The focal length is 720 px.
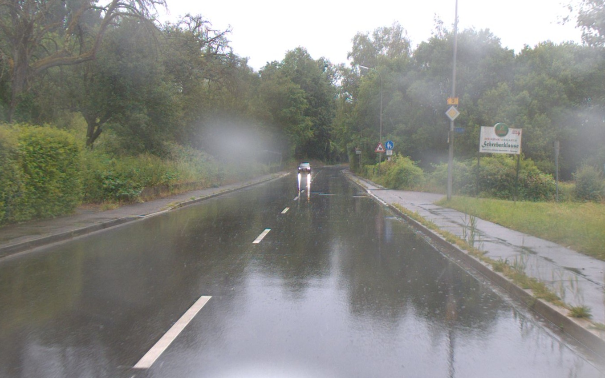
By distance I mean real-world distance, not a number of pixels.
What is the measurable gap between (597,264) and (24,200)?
12.6m

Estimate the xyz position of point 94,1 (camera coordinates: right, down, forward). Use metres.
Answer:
(-8.43, -7.29, 29.50)

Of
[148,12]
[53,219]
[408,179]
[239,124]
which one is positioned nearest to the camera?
[53,219]

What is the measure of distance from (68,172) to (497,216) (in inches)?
449

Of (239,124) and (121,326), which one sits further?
(239,124)

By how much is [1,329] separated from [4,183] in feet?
9.62

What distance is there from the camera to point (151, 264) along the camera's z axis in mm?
34418

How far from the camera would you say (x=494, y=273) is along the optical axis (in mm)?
10038

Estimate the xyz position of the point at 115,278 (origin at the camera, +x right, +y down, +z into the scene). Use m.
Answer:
(-8.29, 3.78, 32.68)

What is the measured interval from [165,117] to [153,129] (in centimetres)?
121

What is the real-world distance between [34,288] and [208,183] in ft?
77.8

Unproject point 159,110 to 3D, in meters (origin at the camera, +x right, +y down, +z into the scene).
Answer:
(-6.53, -3.46, 33.20)

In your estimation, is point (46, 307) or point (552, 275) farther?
point (46, 307)

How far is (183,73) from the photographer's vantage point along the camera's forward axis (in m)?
43.5

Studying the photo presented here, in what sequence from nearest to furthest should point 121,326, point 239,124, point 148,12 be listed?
point 121,326, point 148,12, point 239,124

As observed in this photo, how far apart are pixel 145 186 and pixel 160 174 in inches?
74.1

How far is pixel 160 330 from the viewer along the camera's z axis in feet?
21.7

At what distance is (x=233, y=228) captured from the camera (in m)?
57.1

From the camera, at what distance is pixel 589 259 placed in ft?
34.4

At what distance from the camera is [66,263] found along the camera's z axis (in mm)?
19379

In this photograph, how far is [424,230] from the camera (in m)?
17.3

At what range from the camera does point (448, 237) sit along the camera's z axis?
1404 cm

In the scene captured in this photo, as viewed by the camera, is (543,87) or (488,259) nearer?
(488,259)
